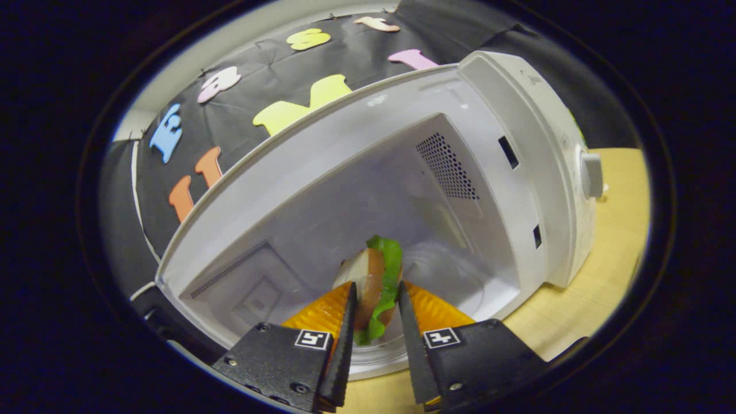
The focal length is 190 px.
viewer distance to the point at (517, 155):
8.9 centimeters
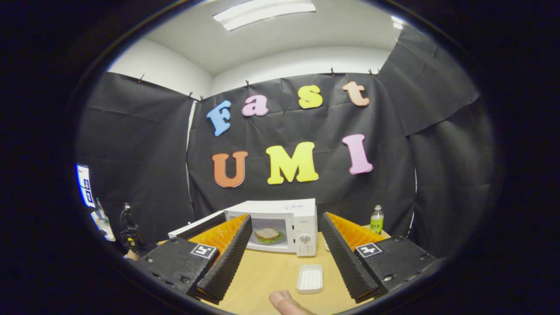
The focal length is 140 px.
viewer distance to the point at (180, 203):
87.6 centimeters
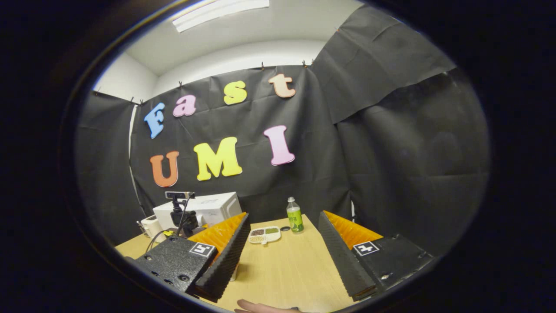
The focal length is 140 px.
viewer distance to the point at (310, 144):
96.3 centimeters
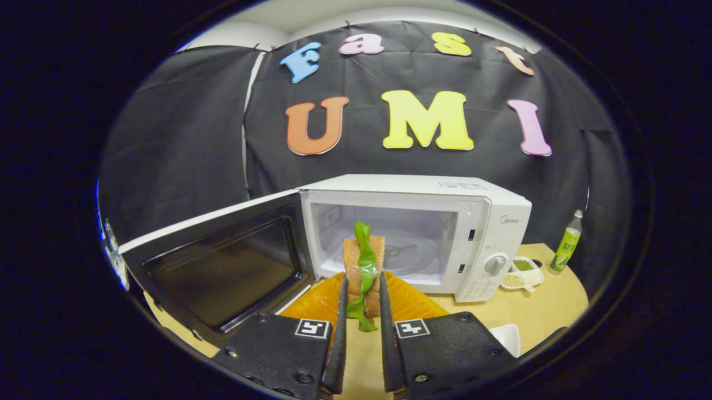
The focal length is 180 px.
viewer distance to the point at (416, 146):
60.9 centimeters
